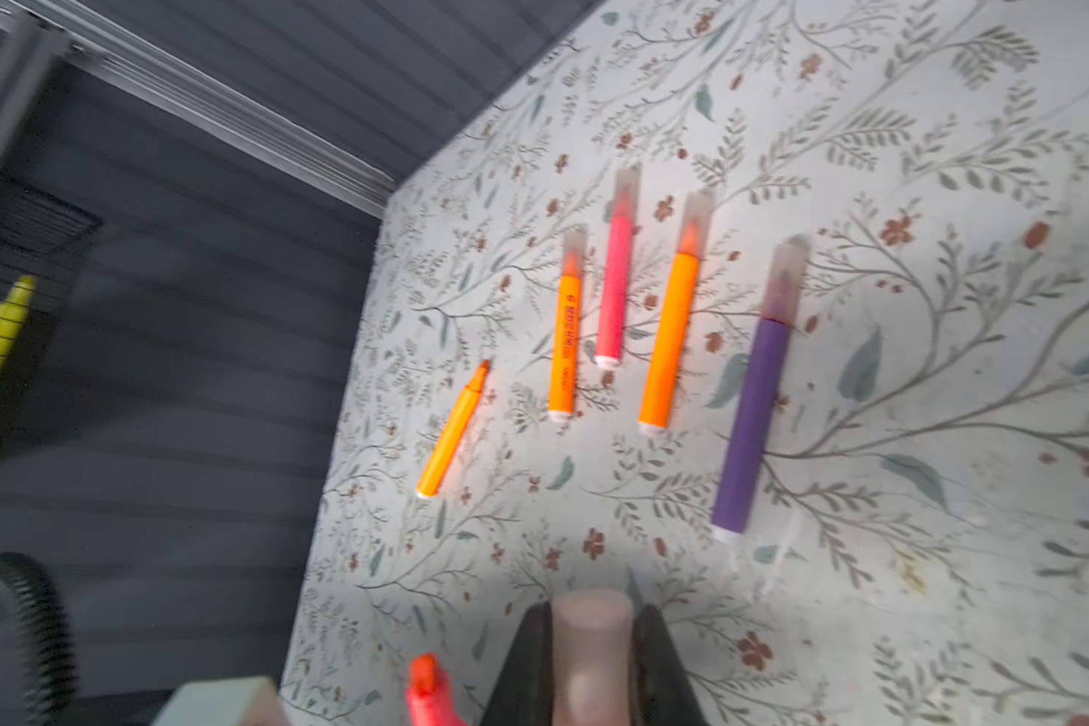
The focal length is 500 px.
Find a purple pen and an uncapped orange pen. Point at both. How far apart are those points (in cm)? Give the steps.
Purple pen: pixel (753, 410), depth ~ 23.2 cm
Uncapped orange pen: pixel (453, 432), depth ~ 41.4 cm
Offset in the image plane ~ 19.5 cm
Depth offset = 41.4 - 23.2 = 18.2 cm
Straight-line distance = sqrt(offset in the image plane**2 + depth offset**2) = sqrt(19.5**2 + 18.2**2) = 26.7 cm
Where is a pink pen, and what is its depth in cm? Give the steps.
Location: (616, 278)
Edge pixels: (606, 368), (630, 169)
Size in the image = sqrt((630 - 606)**2 + (368 - 169)**2) = 200 px
Physical size ~ 13.3 cm
Distance from the camera = focal length * physical size / size in the image = 500 * 13.3 / 200 = 33.2 cm
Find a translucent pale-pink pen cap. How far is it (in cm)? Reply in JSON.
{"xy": [592, 686], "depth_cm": 7.8}
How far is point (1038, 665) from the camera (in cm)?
15.4
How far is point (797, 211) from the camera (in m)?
0.26
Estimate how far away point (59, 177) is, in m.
0.53
